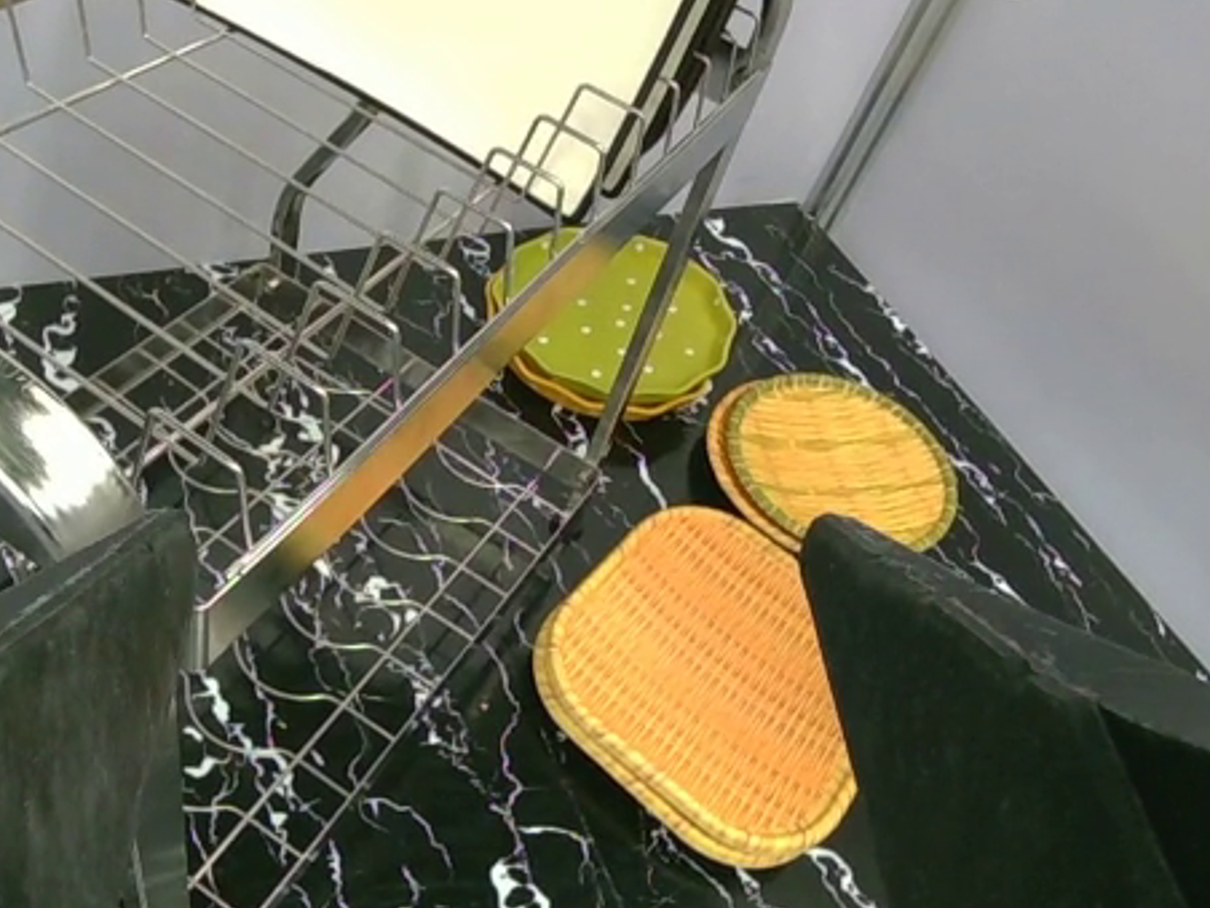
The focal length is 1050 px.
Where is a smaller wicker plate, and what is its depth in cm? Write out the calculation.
Location: (681, 668)
Opposite edges: (597, 569), (849, 803)
Span in the image = sqrt((849 - 597)**2 + (803 - 569)**2) = 344 px
True span ~ 19.9 cm
Depth = focal length * true span / span in the image = 1050 * 19.9 / 344 = 60.7 cm
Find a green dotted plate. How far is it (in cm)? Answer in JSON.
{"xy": [579, 349], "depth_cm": 81.5}
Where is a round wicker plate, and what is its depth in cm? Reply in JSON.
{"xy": [817, 443], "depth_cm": 81.3}
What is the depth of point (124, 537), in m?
0.13
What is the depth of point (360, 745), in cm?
59.2
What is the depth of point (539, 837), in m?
0.58
